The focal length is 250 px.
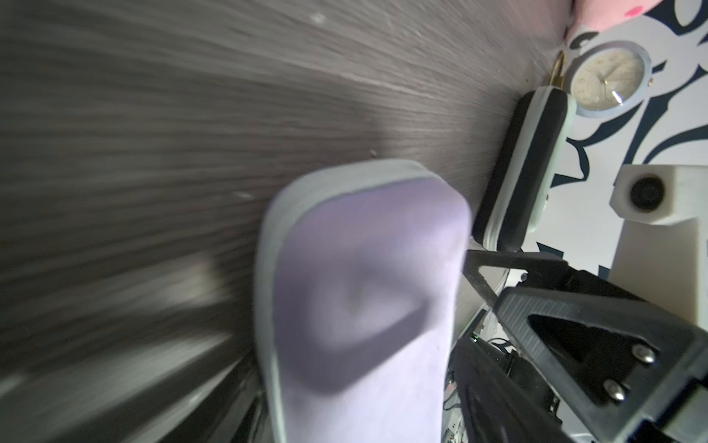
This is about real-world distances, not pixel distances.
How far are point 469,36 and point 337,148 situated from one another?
0.357 ft

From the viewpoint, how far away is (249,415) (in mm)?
72

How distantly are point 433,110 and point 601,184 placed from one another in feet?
2.118

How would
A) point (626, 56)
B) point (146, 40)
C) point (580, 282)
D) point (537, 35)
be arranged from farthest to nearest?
point (626, 56)
point (537, 35)
point (580, 282)
point (146, 40)

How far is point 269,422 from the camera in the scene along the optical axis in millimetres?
82

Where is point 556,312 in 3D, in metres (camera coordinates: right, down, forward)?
(0.094, 0.045, 0.119)

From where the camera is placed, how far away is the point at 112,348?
0.063 metres

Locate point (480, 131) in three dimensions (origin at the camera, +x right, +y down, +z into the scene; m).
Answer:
(0.099, -0.064, 0.207)

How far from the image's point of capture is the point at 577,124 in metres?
0.561

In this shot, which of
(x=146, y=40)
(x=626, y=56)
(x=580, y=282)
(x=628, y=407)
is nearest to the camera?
(x=146, y=40)

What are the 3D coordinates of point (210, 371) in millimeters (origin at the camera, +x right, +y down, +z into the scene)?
(-52, 51, 86)

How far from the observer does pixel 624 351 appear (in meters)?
0.118

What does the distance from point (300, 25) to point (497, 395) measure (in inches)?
4.30

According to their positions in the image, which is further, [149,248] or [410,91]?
[410,91]

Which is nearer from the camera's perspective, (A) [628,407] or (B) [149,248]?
(B) [149,248]

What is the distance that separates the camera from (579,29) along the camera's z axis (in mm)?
319

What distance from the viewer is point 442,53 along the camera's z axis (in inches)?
4.90

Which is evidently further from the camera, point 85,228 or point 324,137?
point 324,137

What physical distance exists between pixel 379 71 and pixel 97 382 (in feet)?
0.402

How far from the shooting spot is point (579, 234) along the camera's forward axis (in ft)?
1.931

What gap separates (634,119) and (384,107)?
2.268 feet

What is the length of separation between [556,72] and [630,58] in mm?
75

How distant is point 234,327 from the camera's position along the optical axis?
88 millimetres
